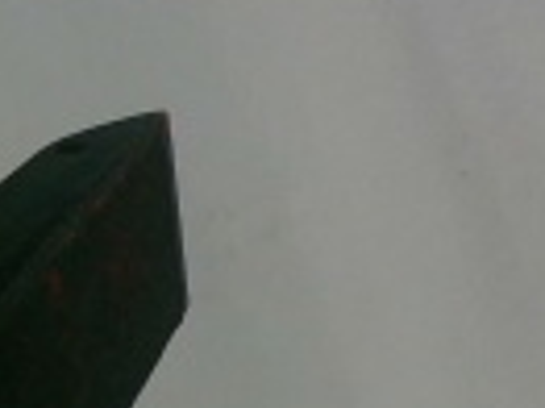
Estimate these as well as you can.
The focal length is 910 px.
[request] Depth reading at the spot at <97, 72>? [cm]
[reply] 27.5
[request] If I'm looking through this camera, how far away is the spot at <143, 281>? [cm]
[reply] 9.4
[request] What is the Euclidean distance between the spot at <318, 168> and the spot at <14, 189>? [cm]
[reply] 18.1
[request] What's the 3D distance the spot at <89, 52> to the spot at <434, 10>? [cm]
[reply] 10.1
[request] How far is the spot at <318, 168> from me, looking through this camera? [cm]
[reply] 26.3
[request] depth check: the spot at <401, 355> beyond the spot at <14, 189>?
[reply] Yes.
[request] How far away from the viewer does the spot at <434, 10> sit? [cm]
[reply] 25.6
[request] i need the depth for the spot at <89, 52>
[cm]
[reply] 27.6
